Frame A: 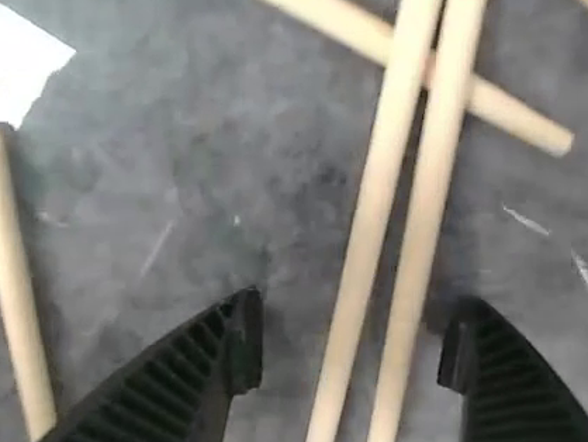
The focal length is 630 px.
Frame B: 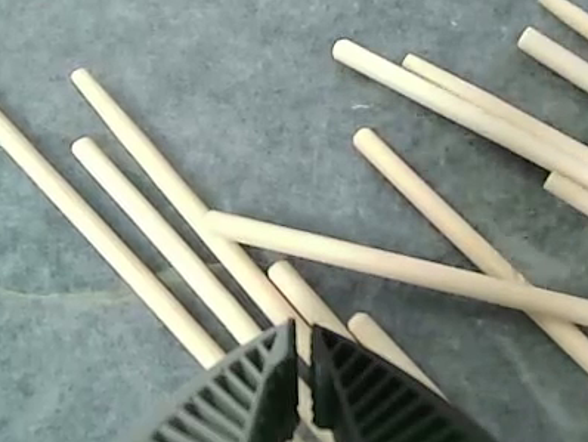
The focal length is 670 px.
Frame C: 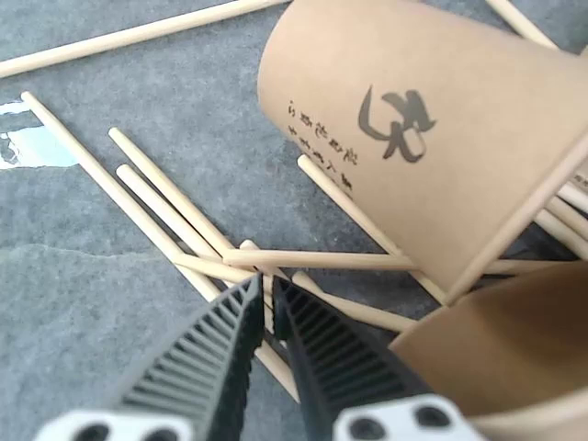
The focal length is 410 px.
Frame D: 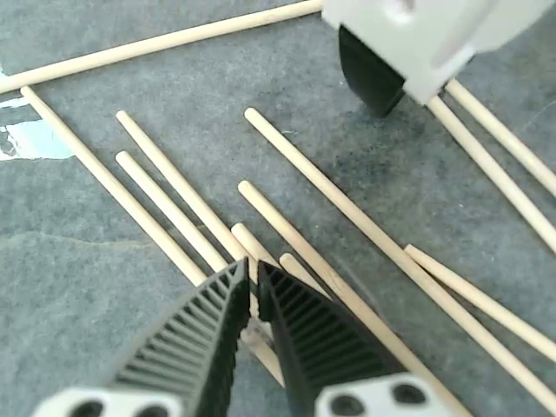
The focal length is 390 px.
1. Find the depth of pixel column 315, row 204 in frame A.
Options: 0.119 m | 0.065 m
0.119 m
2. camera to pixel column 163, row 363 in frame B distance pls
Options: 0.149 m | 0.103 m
0.149 m
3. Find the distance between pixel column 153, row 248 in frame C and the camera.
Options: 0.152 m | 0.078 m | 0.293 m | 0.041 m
0.152 m
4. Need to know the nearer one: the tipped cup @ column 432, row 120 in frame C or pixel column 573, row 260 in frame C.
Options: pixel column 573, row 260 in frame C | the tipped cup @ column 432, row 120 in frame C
the tipped cup @ column 432, row 120 in frame C
